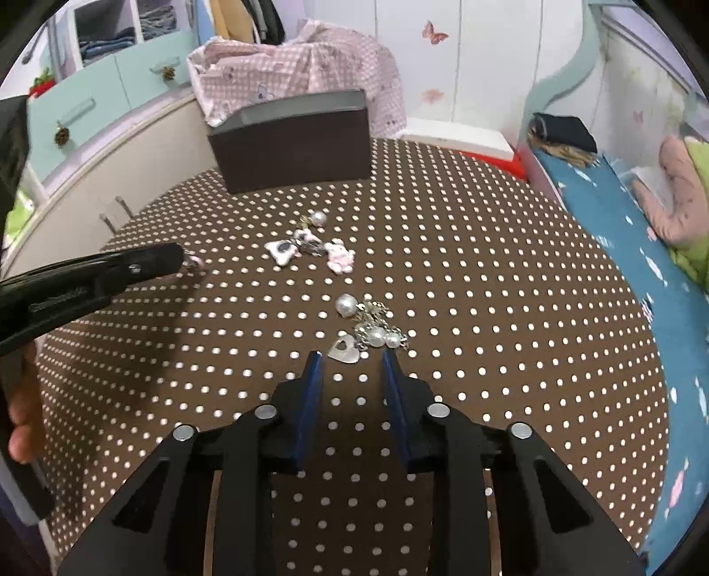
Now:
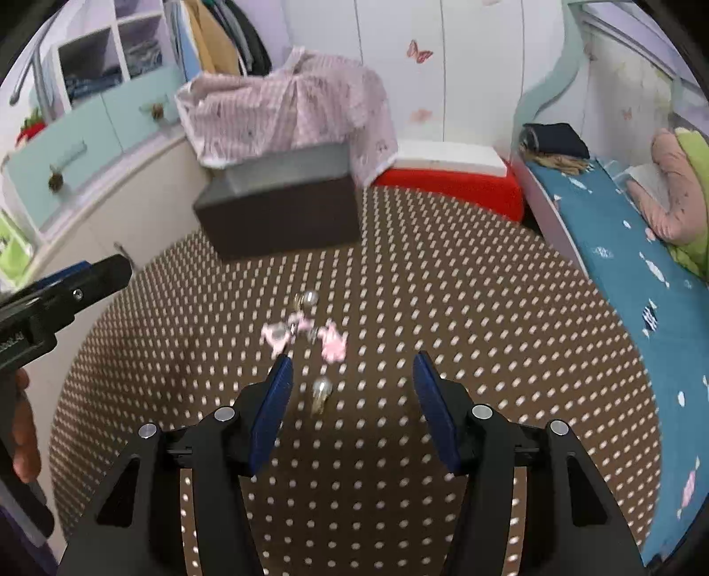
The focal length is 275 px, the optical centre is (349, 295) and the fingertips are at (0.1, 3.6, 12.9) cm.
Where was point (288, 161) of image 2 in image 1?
[301, 100]
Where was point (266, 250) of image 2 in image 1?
[275, 180]
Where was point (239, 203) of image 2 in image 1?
[250, 131]
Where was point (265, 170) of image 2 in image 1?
[277, 107]
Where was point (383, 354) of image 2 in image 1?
[392, 284]
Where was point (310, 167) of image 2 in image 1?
[324, 104]
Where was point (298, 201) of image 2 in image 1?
[315, 131]
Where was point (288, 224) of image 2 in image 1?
[301, 154]
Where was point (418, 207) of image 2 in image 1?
[429, 159]
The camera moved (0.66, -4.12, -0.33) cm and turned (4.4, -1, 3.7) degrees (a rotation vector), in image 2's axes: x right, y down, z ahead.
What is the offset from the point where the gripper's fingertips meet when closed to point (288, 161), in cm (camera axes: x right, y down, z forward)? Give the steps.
Match in image 1: (301, 100)
Lens distortion: too large to triangulate
Estimated depth ≈ 23.5 cm
Right of the camera ≈ -5.9 cm
Down from the camera ≈ -12.8 cm
Offset = (right, down, depth) - fingertips = (-5.9, -12.8, 23.5) - (0.1, 3.6, 12.9) = (-6.0, -16.4, 10.6) cm
Between the fingers? no
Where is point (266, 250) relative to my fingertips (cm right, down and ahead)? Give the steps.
Match in image 1: (275, 180)
Lens distortion: too large to triangulate
Estimated depth ≈ 24.3 cm
Right of the camera ≈ -7.6 cm
Down from the camera ≈ -4.1 cm
Offset = (right, down, depth) - fingertips = (-7.6, -4.1, 24.3) - (0.1, 3.6, 12.9) = (-7.7, -7.7, 11.4) cm
Between the fingers? no
